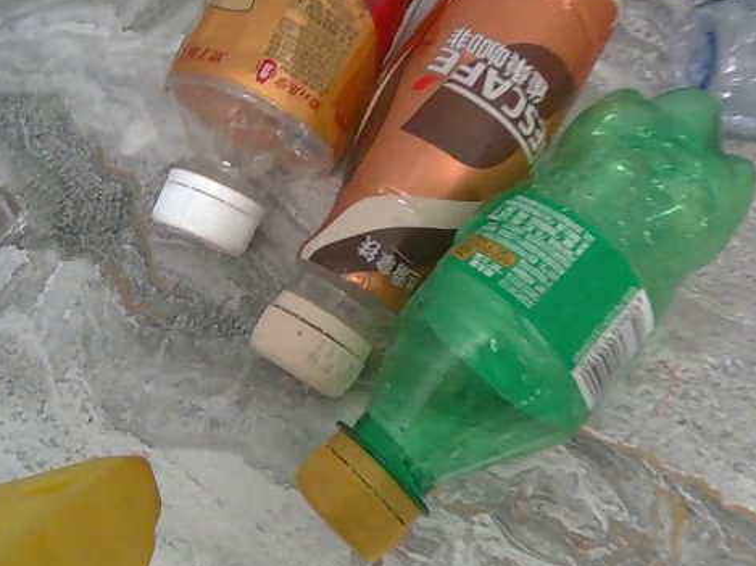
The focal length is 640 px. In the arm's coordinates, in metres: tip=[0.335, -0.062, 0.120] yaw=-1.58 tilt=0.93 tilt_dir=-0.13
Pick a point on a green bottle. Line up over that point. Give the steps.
Green bottle: at (545, 300)
Spot straight below the gripper: (422, 523)
Error right in the picture ≈ 0.026 m
Error up in the picture ≈ 0.047 m
Picture right, in the arm's axes = (cos(yaw), sin(yaw)) = (cos(-1.58), sin(-1.58)) = (-0.009, -1.000)
Picture up, in the arm's axes = (-sin(yaw), cos(yaw)) = (1.000, -0.009)
Move = error right · picture right + error up · picture up = 0.026 · (-0.009, -1.000) + 0.047 · (1.000, -0.009) = (0.047, -0.026) m
Target = tip + move = (0.335, -0.062) + (0.047, -0.026) = (0.382, -0.088) m
Distance to move = √(0.047² + (-0.026)²) = 0.054 m
Lined up before moving (within 0.02 m)? 0.054 ≥ 0.02, so no
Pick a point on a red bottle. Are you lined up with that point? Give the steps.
Red bottle: at (315, 10)
Spot straight below the gripper: (422, 523)
Error right in the picture ≈ -0.038 m
Error up in the picture ≈ 0.138 m
Picture right, in the arm's axes = (cos(yaw), sin(yaw)) = (cos(-1.58), sin(-1.58)) = (-0.009, -1.000)
Picture up, in the arm's axes = (-sin(yaw), cos(yaw)) = (1.000, -0.009)
Move = error right · picture right + error up · picture up = -0.038 · (-0.009, -1.000) + 0.138 · (1.000, -0.009) = (0.138, 0.037) m
Target = tip + move = (0.335, -0.062) + (0.138, 0.037) = (0.473, -0.025) m
Distance to move = √(0.138² + 0.037²) = 0.143 m
Lined up (within 0.02 m)? 0.143 ≥ 0.02, so no
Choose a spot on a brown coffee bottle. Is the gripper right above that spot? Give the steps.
Brown coffee bottle: at (466, 105)
Spot straight below the gripper: (422, 523)
Error right in the picture ≈ 0.008 m
Error up in the picture ≈ 0.109 m
Picture right, in the arm's axes = (cos(yaw), sin(yaw)) = (cos(-1.58), sin(-1.58)) = (-0.009, -1.000)
Picture up, in the arm's axes = (-sin(yaw), cos(yaw)) = (1.000, -0.009)
Move = error right · picture right + error up · picture up = 0.008 · (-0.009, -1.000) + 0.109 · (1.000, -0.009) = (0.109, -0.009) m
Target = tip + move = (0.335, -0.062) + (0.109, -0.009) = (0.444, -0.071) m
Distance to move = √(0.109² + (-0.009)²) = 0.109 m
Lined up (within 0.02 m)? 0.109 ≥ 0.02, so no
